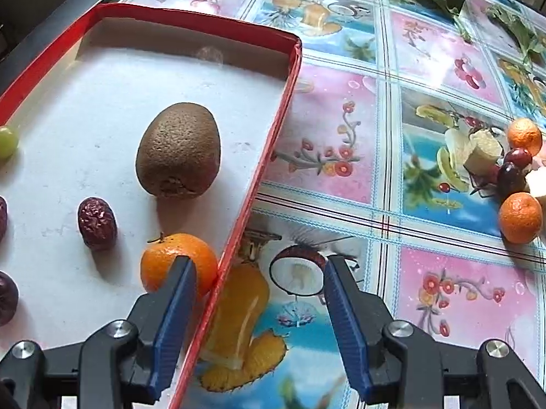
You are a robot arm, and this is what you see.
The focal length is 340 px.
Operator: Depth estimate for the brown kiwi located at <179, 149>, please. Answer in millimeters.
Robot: 167 mm
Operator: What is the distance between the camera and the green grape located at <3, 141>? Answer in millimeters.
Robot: 188 mm
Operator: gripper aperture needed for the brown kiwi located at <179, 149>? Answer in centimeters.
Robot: 4.4 cm
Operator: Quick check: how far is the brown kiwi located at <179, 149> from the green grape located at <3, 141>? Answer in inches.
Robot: 5.7 in
